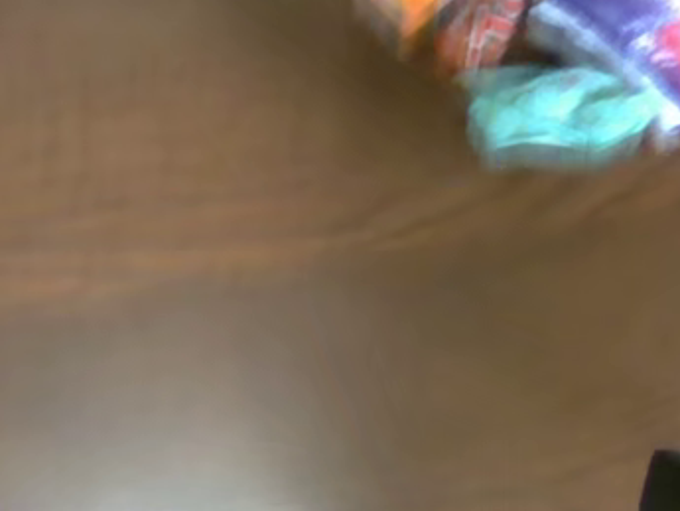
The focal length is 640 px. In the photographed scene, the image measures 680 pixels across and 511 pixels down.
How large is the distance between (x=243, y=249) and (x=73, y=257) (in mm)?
108

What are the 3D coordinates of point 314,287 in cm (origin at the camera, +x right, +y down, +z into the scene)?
(-1.7, 2.1, 41.0)

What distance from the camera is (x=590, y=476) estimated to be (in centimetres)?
40.1

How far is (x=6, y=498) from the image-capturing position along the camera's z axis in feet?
1.188

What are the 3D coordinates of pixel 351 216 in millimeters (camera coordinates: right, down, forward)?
(7, -25, 422)

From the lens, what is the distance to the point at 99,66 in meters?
0.427

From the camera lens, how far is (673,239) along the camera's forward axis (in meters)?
0.440

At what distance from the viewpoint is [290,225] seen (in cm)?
41.7

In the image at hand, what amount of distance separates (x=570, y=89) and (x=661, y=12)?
64 millimetres

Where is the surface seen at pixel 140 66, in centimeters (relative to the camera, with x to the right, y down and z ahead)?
(-13.5, -12.7, 43.0)

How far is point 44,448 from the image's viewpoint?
37.1cm

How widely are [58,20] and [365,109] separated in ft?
0.715

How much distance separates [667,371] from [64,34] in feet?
1.499

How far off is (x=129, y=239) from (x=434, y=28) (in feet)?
0.790

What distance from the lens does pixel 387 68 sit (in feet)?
1.468

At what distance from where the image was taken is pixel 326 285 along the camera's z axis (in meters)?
0.411

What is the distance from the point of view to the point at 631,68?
399 mm

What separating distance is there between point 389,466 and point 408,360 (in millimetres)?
67
